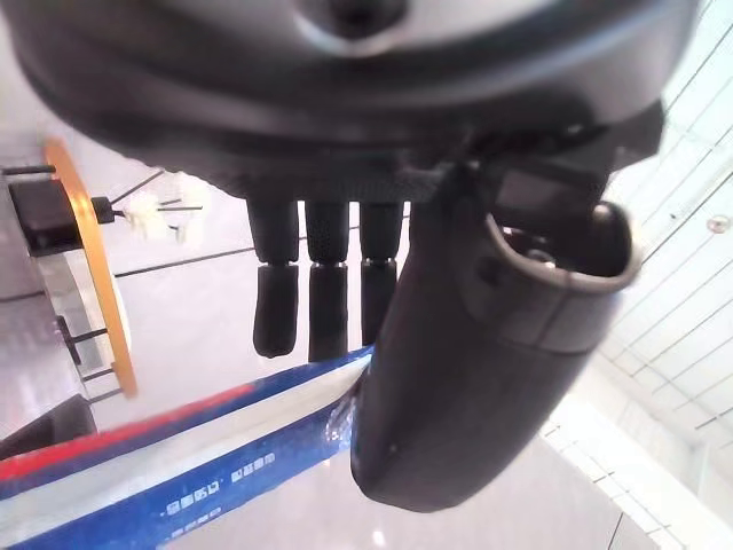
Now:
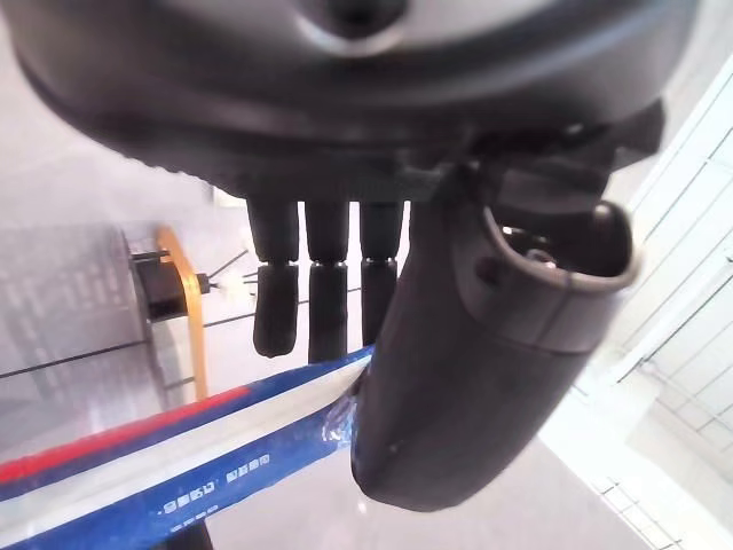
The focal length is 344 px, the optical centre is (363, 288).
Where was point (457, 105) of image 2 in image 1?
on the gripper
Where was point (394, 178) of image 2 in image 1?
on the gripper
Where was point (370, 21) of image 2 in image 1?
on the gripper
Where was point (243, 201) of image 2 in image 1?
moved
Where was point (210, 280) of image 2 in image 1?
moved
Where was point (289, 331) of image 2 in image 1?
on the gripper
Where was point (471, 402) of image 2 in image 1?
on the gripper
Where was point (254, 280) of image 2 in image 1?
moved
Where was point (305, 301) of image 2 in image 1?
moved
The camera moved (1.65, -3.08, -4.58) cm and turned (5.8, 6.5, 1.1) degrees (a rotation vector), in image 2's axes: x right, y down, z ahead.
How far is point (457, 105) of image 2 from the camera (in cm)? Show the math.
In image 1: it moves with the camera, so can't triangulate
Depth by eye ≈ 5.5 cm
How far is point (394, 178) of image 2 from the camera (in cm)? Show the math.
In image 1: it moves with the camera, so can't triangulate
Depth by eye ≈ 6.5 cm
